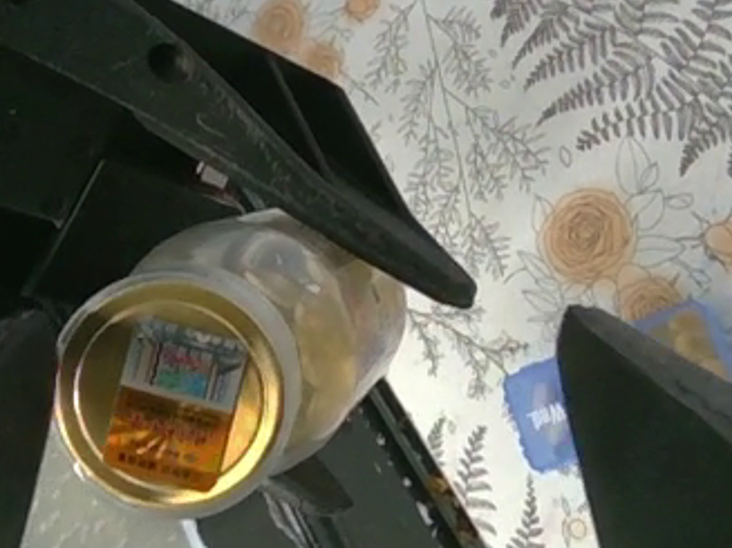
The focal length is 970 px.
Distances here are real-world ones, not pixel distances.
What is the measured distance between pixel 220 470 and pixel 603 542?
60 millimetres

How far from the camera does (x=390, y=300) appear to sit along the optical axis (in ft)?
0.725

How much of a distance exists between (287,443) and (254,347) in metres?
0.023

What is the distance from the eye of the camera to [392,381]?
0.451m

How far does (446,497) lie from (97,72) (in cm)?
29.0

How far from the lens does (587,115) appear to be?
0.411 meters

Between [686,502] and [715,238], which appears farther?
[715,238]

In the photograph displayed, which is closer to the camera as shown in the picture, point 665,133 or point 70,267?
point 70,267

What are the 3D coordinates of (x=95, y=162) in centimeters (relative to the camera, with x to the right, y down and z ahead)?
(-6.6, -2.7, 22.9)

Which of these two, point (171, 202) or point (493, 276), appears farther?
point (493, 276)

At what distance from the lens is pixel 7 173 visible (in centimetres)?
21.7

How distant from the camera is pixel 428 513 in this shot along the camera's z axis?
433mm

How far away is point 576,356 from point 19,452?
8.1 centimetres

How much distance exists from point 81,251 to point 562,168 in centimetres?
23.7

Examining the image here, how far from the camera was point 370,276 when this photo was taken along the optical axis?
21.3 cm

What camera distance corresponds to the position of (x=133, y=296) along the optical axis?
0.154 m

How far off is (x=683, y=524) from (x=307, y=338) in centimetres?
8.2

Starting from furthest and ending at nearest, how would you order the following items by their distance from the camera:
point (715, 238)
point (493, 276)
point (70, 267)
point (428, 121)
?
point (428, 121) → point (493, 276) → point (715, 238) → point (70, 267)

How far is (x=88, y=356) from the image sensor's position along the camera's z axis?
15.4 centimetres

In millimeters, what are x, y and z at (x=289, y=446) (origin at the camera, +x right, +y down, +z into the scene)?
(-14, 30, 172)

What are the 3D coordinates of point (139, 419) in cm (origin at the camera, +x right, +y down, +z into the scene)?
(-3.7, 2.3, 15.7)

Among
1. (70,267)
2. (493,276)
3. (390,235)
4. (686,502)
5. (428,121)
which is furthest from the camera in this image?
(428,121)

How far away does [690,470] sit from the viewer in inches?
4.06
